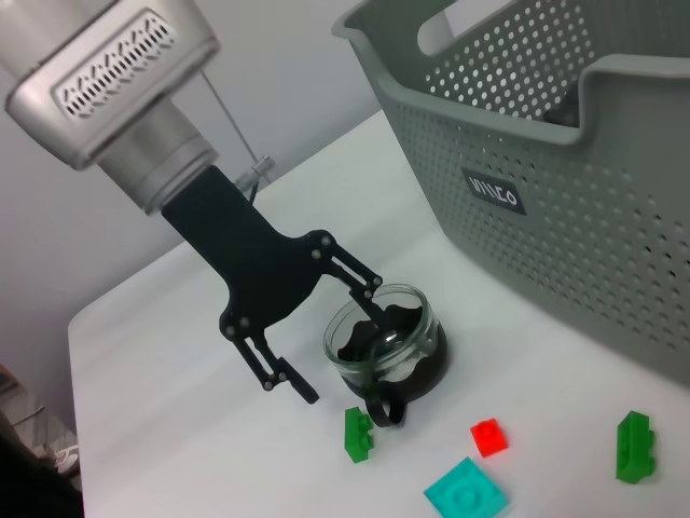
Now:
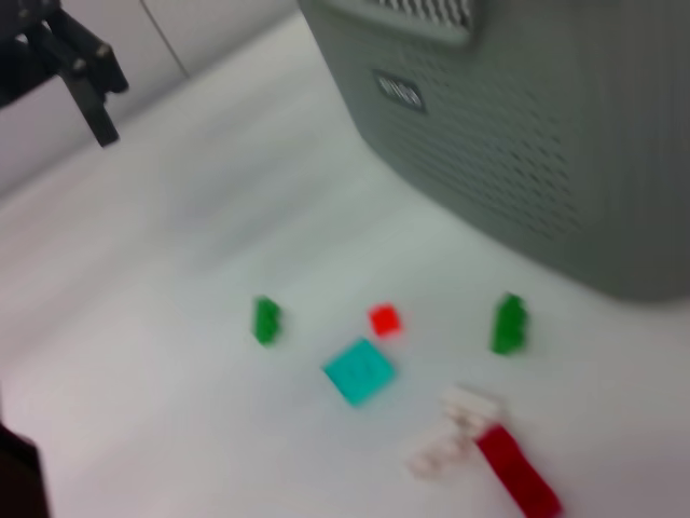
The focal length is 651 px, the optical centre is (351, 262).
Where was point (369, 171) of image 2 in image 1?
[457, 269]
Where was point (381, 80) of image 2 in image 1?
[471, 180]
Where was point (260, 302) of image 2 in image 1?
[353, 417]
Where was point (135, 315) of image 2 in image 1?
[220, 426]
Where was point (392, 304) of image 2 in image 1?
[499, 422]
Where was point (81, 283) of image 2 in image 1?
[166, 390]
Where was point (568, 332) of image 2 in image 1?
out of view
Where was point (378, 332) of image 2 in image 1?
[485, 453]
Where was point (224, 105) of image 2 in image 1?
[304, 206]
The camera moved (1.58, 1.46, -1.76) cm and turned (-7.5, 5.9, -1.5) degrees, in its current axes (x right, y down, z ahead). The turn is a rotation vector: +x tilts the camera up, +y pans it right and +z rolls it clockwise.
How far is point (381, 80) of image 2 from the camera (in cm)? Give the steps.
Same point in image 1: (471, 180)
Lens distortion: small
With the camera's turn undone = (471, 180) rotated by (7.5, -5.9, 1.5) degrees = (408, 96)
Parallax in x = 408 - 381 = 27 px
Pixels from centre = 408 - 351 = 57 px
Depth = (focal length * move right - pixels from centre * move ahead) / parallax = (651 * 1.58 - 57 * (-1.76)) / 27 = (1028.58 - (-100.32)) / 27 = 1128.9 / 27 = 41.8 cm
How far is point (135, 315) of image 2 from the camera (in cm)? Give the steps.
Same point in image 1: (220, 426)
Lens distortion: small
With the camera's turn undone = (220, 426) rotated by (7.5, -5.9, 1.5) degrees = (149, 336)
Parallax in y = 336 - 315 = 21 px
Pixels from centre = 336 - 262 = 74 px
Depth = (focal length * move down - pixels from centre * move ahead) / parallax = (651 * 1.46 - 74 * (-1.76)) / 21 = (950.46 - (-130.24)) / 21 = 1080.7 / 21 = 51.5 cm
